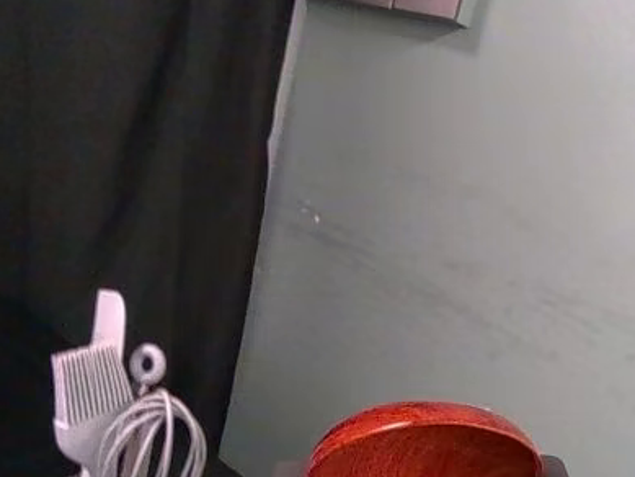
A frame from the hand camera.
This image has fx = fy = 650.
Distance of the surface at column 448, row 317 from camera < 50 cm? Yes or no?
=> no
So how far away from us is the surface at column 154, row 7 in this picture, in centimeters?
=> Roughly 83.1 cm from the viewpoint.
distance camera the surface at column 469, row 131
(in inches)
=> The camera is 30.4 in from the surface at column 469, row 131.
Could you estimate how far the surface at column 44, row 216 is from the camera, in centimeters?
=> Estimated at 86.8 cm.
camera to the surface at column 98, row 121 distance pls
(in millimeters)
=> The surface at column 98, row 121 sits about 851 mm away.
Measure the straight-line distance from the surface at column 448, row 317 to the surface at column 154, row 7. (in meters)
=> I get 0.540 m.
